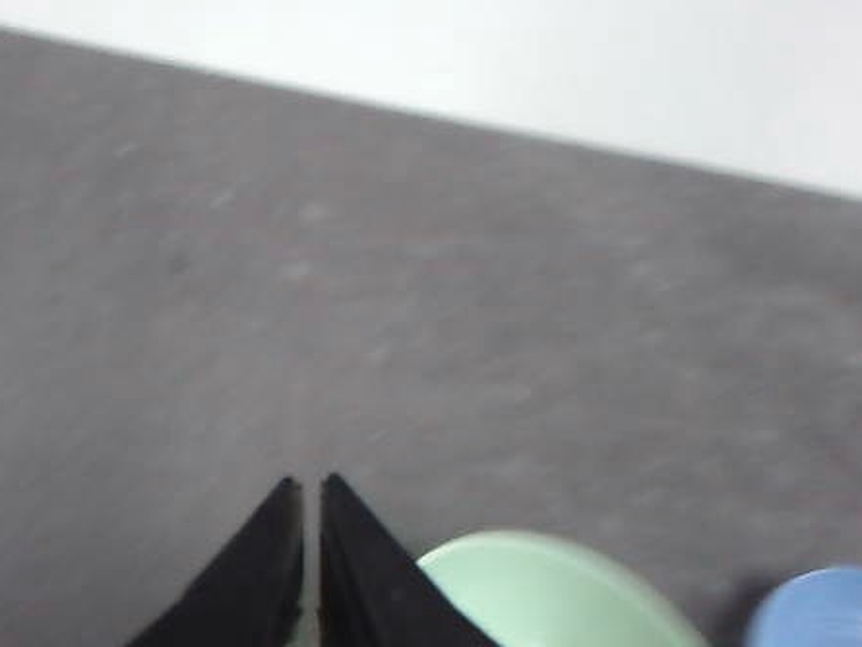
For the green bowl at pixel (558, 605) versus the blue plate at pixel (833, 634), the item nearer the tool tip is the green bowl.
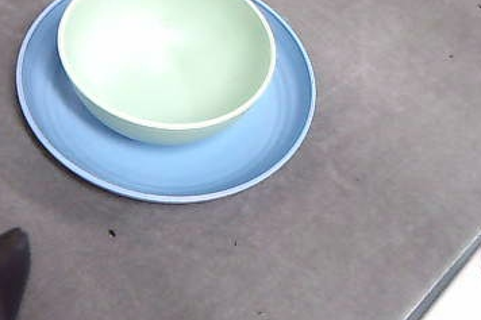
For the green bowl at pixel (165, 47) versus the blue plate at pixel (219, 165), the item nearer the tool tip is the blue plate.
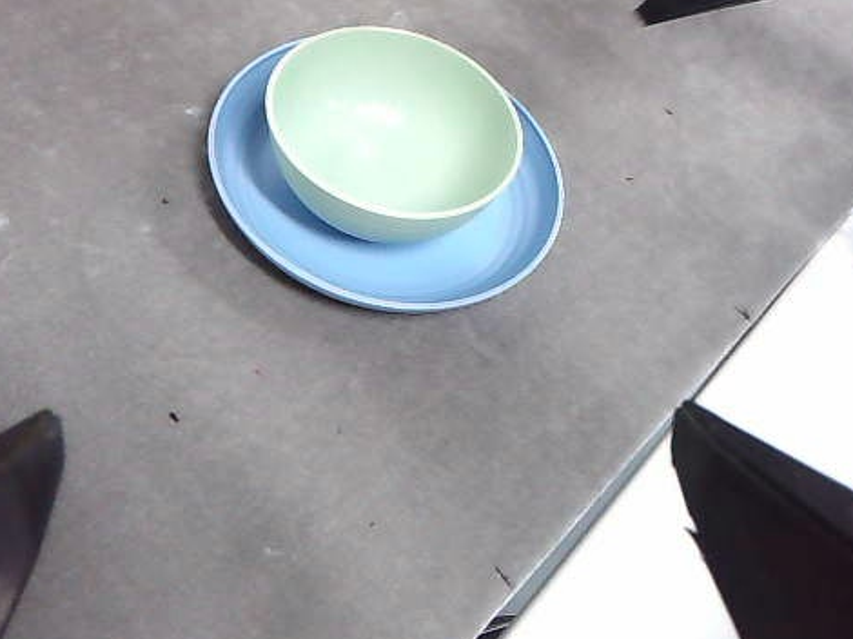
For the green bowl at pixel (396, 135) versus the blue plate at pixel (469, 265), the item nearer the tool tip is the blue plate.
